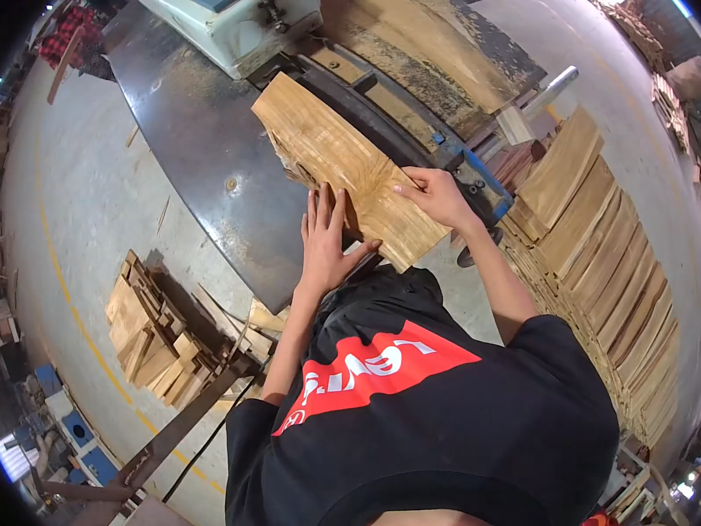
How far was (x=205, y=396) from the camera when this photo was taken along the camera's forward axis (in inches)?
36.15

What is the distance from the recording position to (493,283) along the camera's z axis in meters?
0.375

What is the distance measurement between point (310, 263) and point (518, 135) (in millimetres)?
547

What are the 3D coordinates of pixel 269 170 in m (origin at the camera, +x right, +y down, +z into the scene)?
(-0.172, -0.196, 0.530)

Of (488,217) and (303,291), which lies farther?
(488,217)

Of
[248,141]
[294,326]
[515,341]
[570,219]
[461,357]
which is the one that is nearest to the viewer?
[461,357]

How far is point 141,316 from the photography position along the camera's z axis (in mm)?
1078

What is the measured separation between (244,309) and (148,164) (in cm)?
121.7

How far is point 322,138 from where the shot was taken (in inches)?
18.60

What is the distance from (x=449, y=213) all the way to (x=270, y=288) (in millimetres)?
379

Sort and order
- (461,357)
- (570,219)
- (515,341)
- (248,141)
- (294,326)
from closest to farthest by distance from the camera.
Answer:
1. (461,357)
2. (515,341)
3. (294,326)
4. (248,141)
5. (570,219)

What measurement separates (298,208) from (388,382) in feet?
1.293

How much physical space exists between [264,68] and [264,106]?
0.134 m

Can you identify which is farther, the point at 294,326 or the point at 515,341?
the point at 294,326

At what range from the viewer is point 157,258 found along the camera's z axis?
1414 mm

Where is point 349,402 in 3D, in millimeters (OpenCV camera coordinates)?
(-2, 124, 217)

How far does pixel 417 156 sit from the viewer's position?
20.13 inches

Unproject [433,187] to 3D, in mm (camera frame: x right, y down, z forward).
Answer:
(127, -117, 387)

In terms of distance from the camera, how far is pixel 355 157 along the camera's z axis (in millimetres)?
459

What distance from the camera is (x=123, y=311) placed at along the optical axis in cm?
109.1

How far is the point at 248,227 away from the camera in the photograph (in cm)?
54.4

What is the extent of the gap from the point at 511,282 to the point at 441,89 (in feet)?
1.505

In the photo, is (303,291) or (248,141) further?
(248,141)
